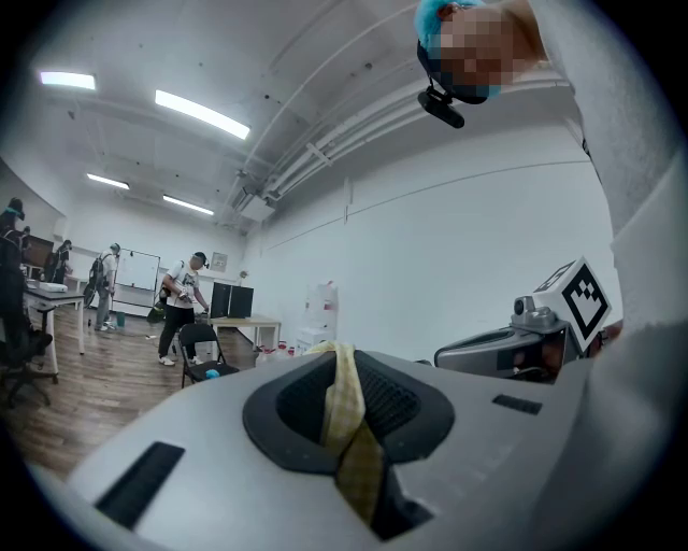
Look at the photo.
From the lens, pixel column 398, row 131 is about 156.6 centimetres away.
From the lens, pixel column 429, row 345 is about 104.9 centimetres away.
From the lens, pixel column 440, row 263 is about 111.0 centimetres away.
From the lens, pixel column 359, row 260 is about 162.5 centimetres away.
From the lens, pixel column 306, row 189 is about 267.1 centimetres away.
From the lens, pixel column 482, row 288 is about 88.6 centimetres away.
